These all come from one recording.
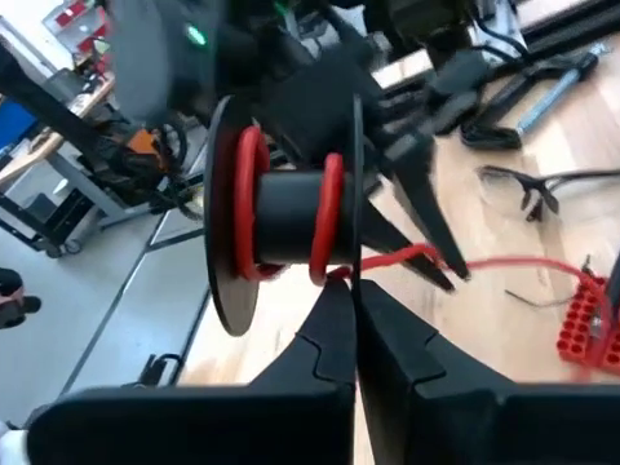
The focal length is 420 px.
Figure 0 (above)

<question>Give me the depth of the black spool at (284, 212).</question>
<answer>roughly 113 mm</answer>
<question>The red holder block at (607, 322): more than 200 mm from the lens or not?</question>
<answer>yes</answer>
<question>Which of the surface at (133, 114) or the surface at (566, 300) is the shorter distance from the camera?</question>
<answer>the surface at (133, 114)</answer>
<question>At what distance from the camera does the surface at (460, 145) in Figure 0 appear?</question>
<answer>roughly 498 mm</answer>
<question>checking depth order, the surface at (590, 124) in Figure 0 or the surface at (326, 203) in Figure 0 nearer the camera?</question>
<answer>the surface at (326, 203) in Figure 0</answer>
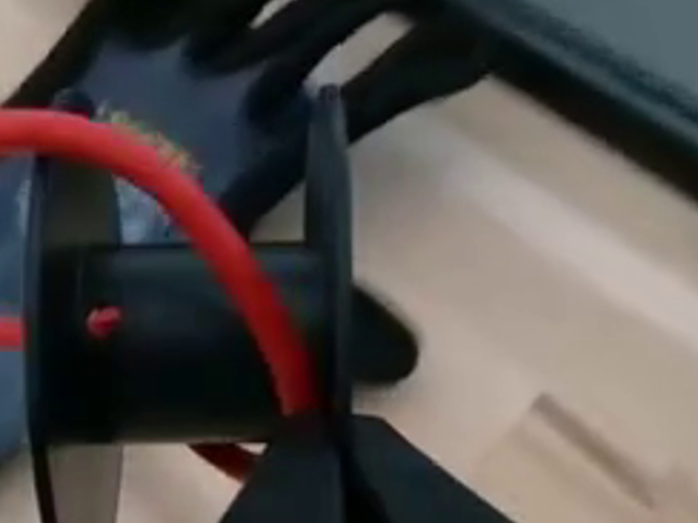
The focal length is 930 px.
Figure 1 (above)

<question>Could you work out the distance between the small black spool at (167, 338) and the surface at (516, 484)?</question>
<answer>roughly 158 mm</answer>
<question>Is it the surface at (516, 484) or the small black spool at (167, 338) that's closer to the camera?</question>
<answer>the small black spool at (167, 338)</answer>
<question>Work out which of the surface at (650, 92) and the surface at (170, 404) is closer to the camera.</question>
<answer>the surface at (170, 404)</answer>
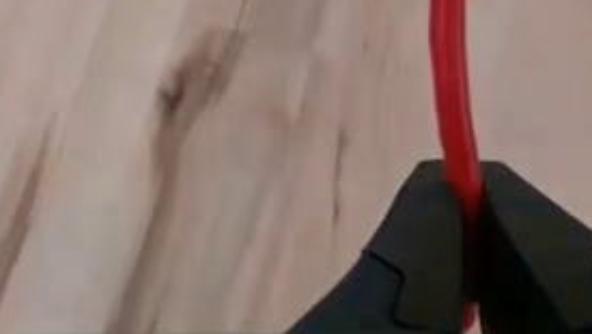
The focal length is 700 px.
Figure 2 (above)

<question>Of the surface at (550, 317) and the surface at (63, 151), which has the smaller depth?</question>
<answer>the surface at (550, 317)</answer>
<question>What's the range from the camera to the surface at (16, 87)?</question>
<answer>roughly 195 mm</answer>
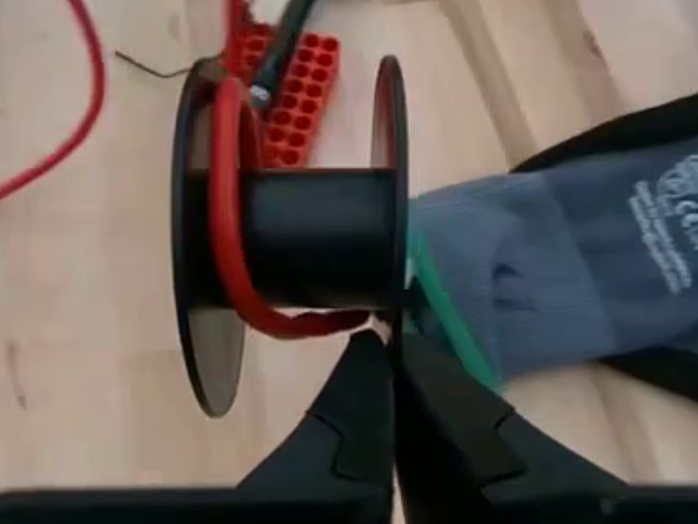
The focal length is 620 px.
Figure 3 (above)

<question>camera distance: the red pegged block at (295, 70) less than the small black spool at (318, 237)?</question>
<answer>no</answer>
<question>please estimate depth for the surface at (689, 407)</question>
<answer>roughly 216 mm</answer>
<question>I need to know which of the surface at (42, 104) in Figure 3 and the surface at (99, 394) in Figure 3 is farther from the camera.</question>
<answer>the surface at (42, 104) in Figure 3</answer>
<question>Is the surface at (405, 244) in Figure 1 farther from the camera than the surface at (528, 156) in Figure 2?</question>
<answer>yes</answer>
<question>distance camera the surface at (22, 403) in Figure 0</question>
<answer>roughly 2306 mm</answer>
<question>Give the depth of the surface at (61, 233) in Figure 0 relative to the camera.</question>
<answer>roughly 3350 mm</answer>
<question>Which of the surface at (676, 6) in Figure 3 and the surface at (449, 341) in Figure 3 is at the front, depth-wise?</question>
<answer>the surface at (449, 341) in Figure 3</answer>
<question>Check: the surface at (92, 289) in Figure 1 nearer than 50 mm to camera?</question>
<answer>no</answer>
